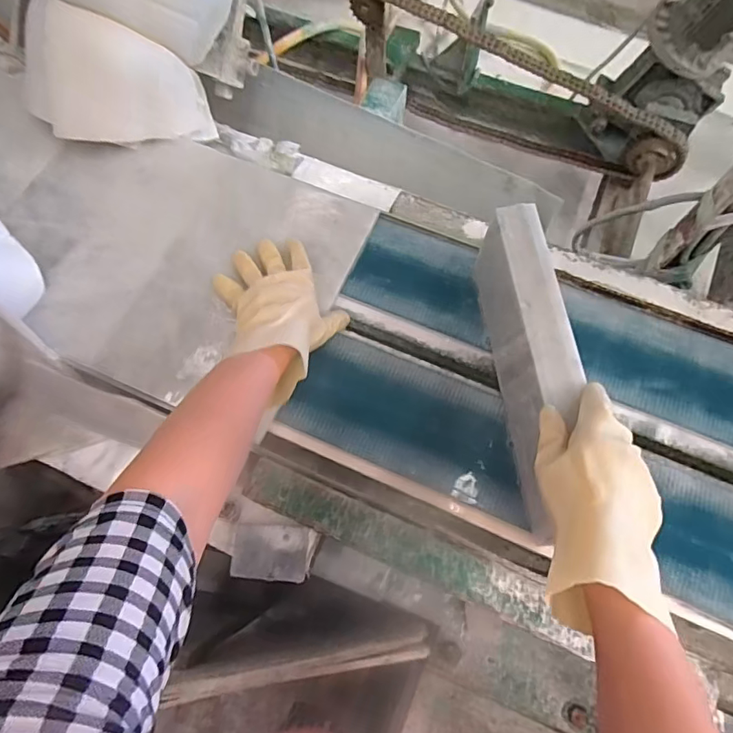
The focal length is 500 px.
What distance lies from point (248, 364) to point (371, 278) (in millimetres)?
236

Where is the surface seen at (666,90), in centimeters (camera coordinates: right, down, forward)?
(74.5, -68.8, 124.0)

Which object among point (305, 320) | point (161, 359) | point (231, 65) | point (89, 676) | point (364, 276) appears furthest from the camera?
point (231, 65)

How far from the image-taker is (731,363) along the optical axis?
1.725 feet

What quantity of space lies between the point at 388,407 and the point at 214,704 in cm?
97.2

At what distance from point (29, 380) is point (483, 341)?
488 mm

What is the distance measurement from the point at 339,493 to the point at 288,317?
17.4 cm

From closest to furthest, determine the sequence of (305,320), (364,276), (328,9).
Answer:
(305,320) → (364,276) → (328,9)

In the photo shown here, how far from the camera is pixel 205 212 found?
23.19 inches

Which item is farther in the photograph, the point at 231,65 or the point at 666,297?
the point at 231,65

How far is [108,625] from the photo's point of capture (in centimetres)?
20.7

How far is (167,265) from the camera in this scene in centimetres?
56.1

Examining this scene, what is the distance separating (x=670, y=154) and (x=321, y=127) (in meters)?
0.892

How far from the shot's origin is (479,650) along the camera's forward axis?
2.401ft

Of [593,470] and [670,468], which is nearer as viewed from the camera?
[593,470]

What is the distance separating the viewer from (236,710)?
107.7cm

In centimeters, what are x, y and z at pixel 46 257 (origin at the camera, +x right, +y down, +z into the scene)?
(-36.1, -12.3, 56.1)

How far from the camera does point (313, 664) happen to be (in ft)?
1.549

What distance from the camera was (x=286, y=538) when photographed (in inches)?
19.76

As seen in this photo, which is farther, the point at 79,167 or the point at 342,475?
the point at 79,167

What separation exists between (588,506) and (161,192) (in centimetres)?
57.3

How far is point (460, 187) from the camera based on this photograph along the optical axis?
736mm

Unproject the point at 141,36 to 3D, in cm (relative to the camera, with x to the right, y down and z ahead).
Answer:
(-25.8, -37.9, 57.2)
